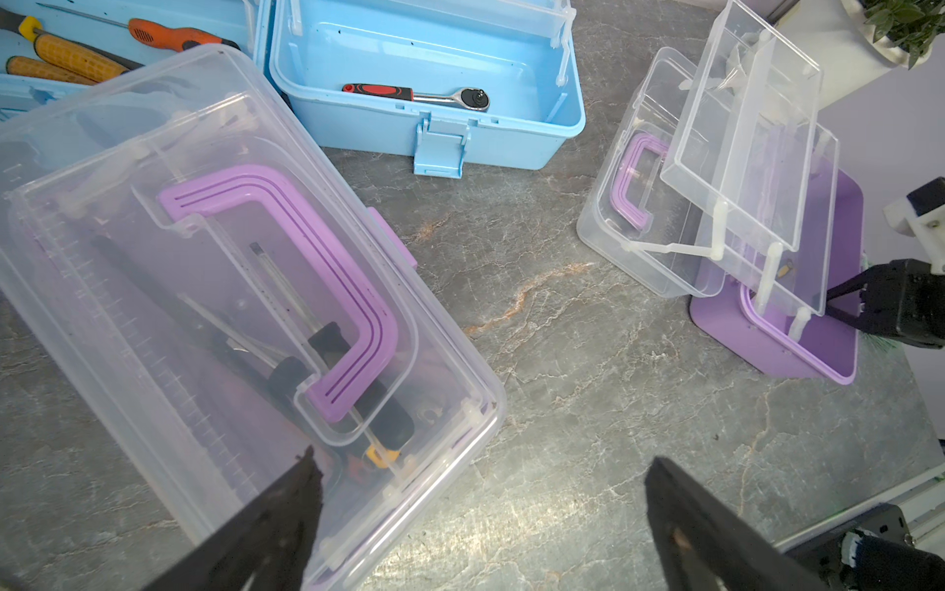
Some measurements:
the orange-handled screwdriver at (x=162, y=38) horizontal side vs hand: left
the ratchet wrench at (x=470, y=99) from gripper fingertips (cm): 36
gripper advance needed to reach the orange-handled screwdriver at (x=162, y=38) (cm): 28
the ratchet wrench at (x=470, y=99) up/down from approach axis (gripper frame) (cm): 10 up
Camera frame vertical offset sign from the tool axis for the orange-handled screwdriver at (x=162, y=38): up
